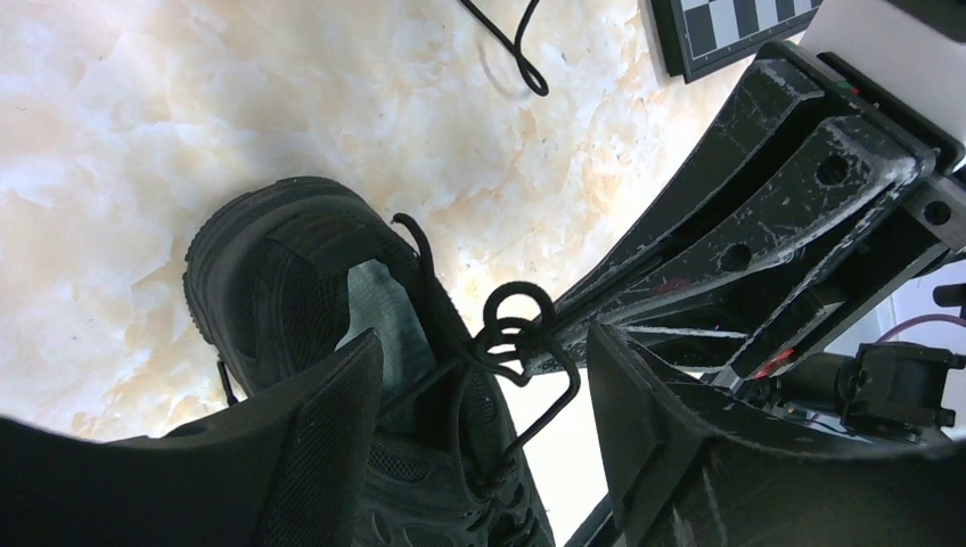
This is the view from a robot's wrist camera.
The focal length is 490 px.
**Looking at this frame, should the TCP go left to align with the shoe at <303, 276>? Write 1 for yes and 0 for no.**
1

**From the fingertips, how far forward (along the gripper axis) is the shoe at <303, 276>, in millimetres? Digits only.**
11

